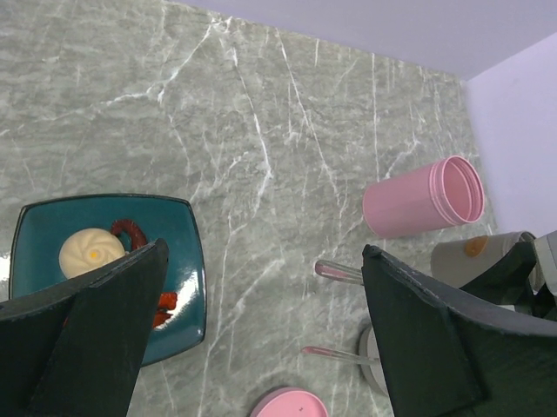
Which one is less far from the gripper tips: the pink lid at (287, 401) or the teal plate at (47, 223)?
Answer: the teal plate
The pink container at (438, 195): left or right of the hand?
Answer: right
How far must you still advance to be level with the pink container at (438, 195), in millimetres?
Answer: 241 mm
